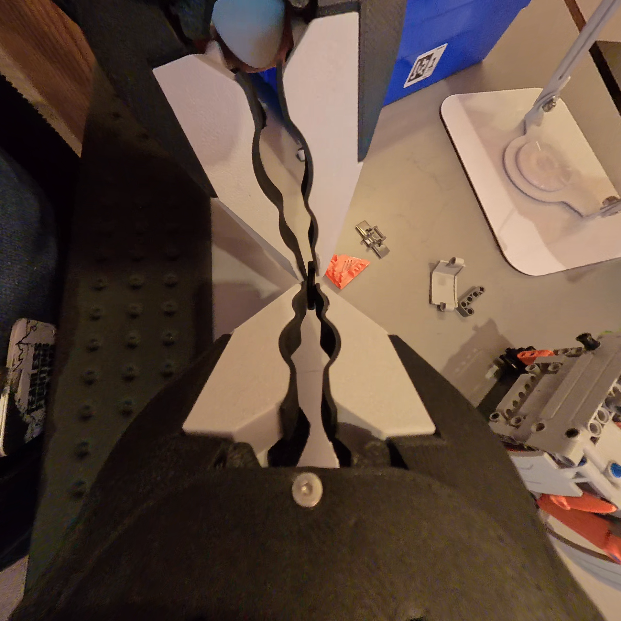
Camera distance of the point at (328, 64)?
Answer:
Roughly 8.1 cm
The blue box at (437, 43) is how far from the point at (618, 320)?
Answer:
Roughly 31.7 cm
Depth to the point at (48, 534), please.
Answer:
Roughly 14.7 cm
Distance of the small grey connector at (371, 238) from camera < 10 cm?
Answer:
No
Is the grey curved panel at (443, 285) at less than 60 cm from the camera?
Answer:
Yes
